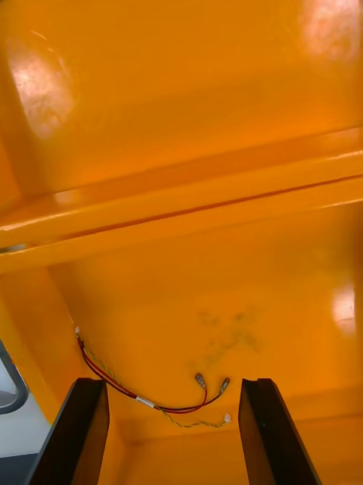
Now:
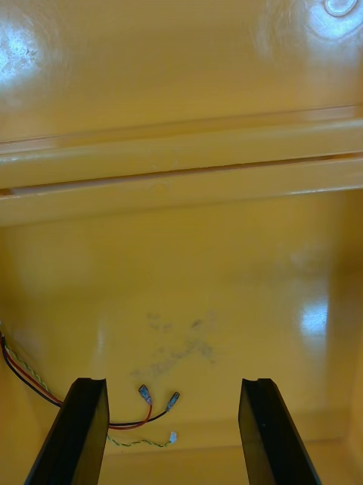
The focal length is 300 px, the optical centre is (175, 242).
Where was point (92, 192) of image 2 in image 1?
[160, 225]
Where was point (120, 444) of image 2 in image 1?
[182, 426]
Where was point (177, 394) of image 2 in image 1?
[227, 379]
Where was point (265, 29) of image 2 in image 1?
[275, 78]
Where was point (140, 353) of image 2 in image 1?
[194, 346]
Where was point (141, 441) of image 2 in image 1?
[200, 423]
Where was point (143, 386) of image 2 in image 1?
[198, 374]
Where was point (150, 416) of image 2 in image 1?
[205, 400]
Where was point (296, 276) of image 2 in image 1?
[322, 271]
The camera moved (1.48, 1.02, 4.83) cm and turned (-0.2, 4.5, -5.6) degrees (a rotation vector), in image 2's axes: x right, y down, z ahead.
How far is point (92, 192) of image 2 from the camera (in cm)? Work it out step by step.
In image 1: (160, 225)
Lens distortion: small
Without the rotation = (160, 225) rotated by (0.2, -4.5, 5.6) degrees = (138, 221)
Shift in x = 138 − 92 = 46 px
Pixels from centre = 138 − 175 = -37 px
Depth = (focal length × move right − pixels from centre × move ahead) / shift = (300 × 1.48 − (-37) × 4.83) / 46 = (444 − (-178.71)) / 46 = 622.71 / 46 = 13.5 cm
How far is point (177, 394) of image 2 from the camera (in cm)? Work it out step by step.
In image 1: (227, 379)
Lens distortion: small
Without the rotation = (227, 379) rotated by (0.2, -4.5, 5.6) degrees = (190, 380)
Shift in y = 380 − 394 = -14 px
Pixels from centre = 380 − 242 = 138 px
Depth = (focal length × move down − pixels from centre × move ahead) / shift = (300 × 1.02 − 138 × 4.83) / (-14) = (306 − 666.54) / (-14) = -360.54 / (-14) = 25.8 cm
